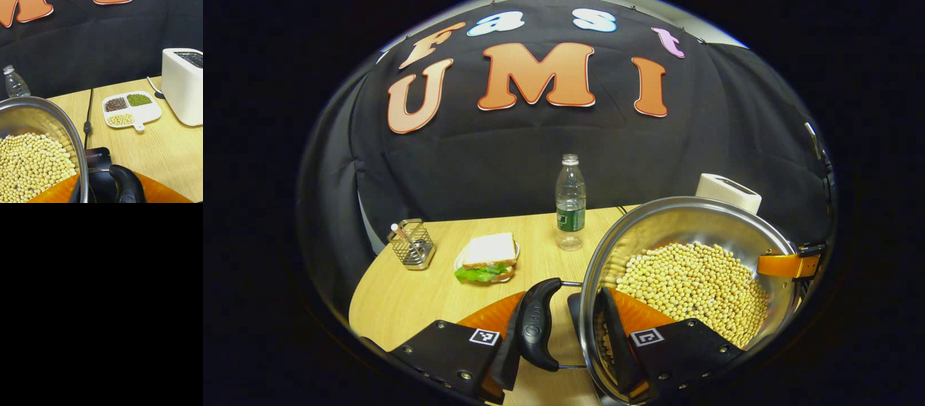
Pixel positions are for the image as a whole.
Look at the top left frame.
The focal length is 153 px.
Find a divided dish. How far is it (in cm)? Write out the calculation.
Location: (130, 109)
Endpoints: (104, 117), (160, 106)
Apparent size = √((160 - 104)² + (117 - 106)²) = 57 px
Physical size ≈ 16.1 cm
Distance from the camera = focal length · physical size / apparent size = 153 · 16.1 / 57 = 43.2 cm
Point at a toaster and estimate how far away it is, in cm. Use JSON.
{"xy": [196, 85], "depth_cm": 27.1}
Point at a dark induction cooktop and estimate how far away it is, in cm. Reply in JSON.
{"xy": [98, 156], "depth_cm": 26.5}
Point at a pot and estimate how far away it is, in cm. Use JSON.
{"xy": [14, 123], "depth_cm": 21.4}
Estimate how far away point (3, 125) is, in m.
0.211
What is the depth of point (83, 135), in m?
0.401
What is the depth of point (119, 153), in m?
0.323
